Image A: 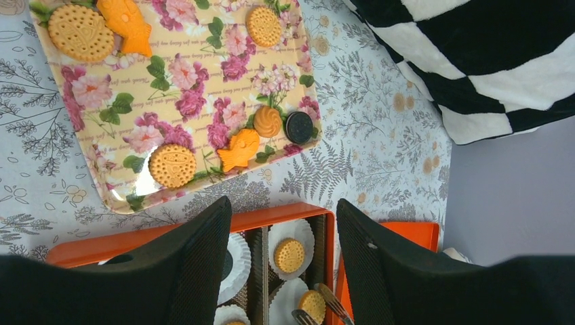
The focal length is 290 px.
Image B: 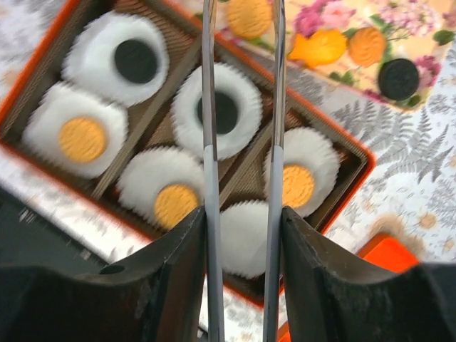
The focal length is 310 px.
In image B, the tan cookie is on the left.
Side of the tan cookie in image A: left.
